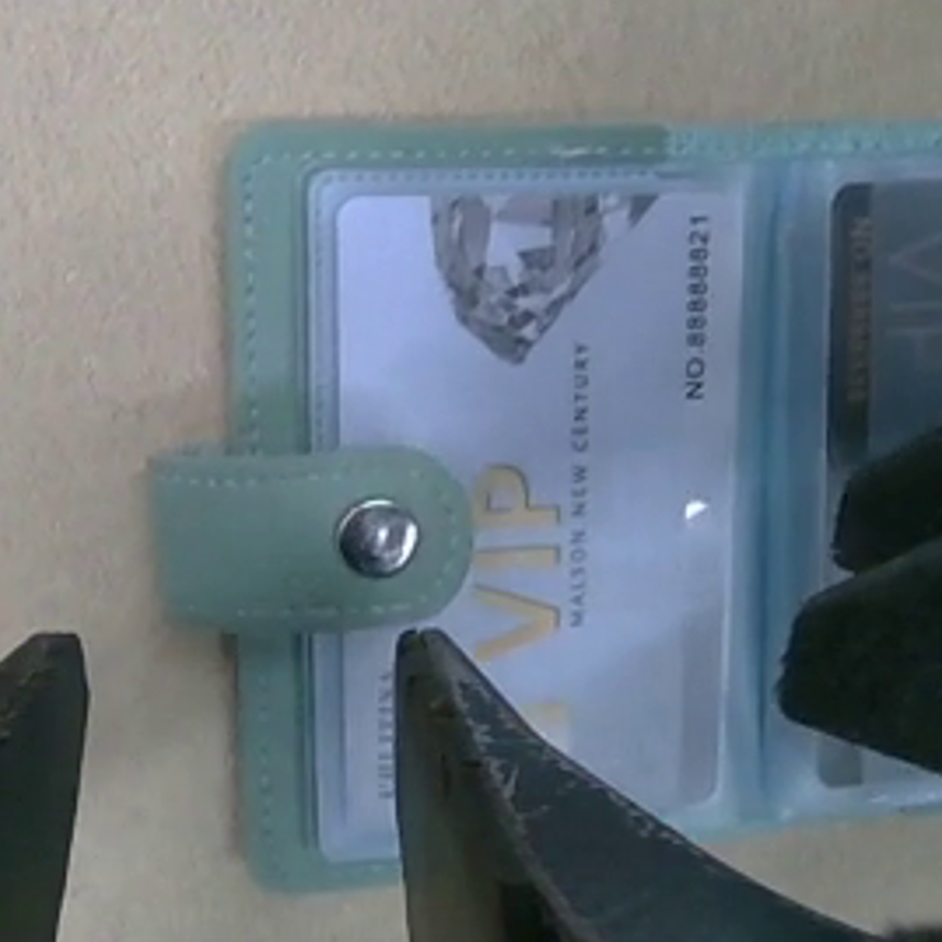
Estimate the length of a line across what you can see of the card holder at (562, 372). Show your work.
Physical span ~ 10.2 cm
Opposite edges: (737, 131), (737, 828)
Span in pixels = 828 - 131 = 697 px
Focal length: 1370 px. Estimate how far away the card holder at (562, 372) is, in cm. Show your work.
Distance = focal length * physical span / span in pixels = 1370 * 10.2 / 697 = 20.0 cm
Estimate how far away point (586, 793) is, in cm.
9.7
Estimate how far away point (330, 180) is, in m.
0.177
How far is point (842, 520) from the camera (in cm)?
16.2
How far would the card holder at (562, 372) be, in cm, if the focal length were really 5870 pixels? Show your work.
Distance = focal length * physical span / span in pixels = 5870 * 10.2 / 697 = 85.9 cm
